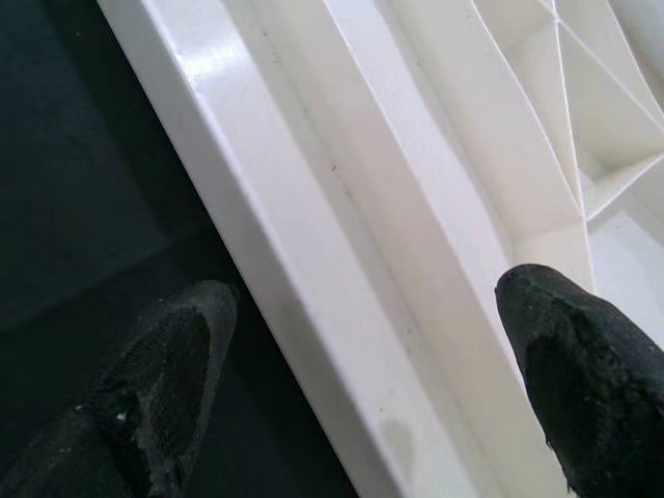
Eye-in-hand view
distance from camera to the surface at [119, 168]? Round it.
Maybe 5 inches.
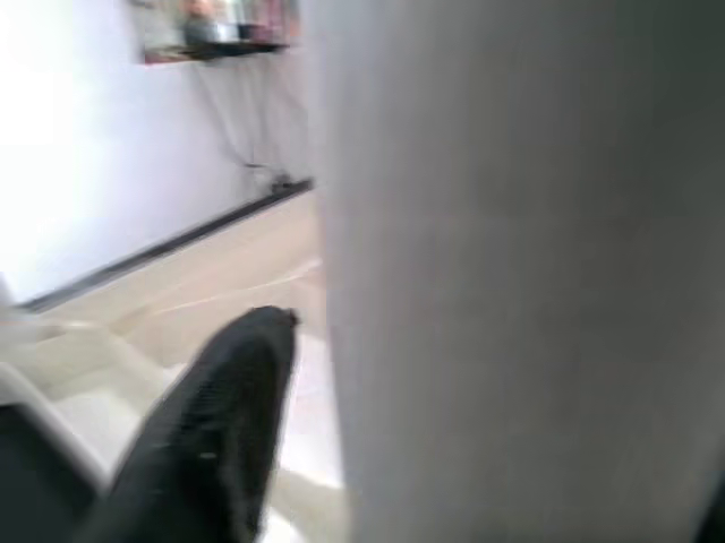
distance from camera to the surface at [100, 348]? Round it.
Maybe 12 inches.
